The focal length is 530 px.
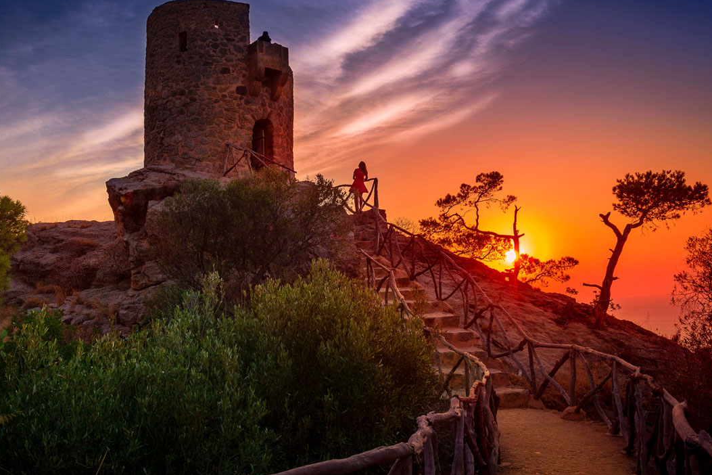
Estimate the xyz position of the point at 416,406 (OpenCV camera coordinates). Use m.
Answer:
(0.69, 1.94, 6.13)

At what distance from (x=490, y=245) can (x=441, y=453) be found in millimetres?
14246

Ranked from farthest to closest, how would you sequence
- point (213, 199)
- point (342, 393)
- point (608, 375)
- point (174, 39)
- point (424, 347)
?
point (174, 39), point (213, 199), point (608, 375), point (424, 347), point (342, 393)

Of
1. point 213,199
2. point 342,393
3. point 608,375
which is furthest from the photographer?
point 213,199

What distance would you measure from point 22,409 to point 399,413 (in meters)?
3.51

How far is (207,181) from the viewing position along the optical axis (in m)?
12.2

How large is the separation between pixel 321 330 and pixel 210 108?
42.0 feet

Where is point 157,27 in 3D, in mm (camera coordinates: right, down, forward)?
(-6754, -7158, 17803)

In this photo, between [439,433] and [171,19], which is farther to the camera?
[171,19]

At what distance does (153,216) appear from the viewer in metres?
12.4

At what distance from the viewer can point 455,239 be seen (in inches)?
803

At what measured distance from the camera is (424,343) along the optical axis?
656cm

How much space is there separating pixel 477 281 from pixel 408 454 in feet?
42.1

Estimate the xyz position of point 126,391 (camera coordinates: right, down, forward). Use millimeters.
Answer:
(-2131, 1430, 4873)

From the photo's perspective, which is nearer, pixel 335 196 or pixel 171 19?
pixel 335 196

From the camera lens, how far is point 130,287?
1359 cm

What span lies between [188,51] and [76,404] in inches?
617

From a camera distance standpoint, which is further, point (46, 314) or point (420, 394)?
point (46, 314)

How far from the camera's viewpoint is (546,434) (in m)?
7.14

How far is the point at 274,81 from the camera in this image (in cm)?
1830

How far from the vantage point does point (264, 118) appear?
18.2 m

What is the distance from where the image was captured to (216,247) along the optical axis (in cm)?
1116

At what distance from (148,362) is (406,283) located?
793 centimetres
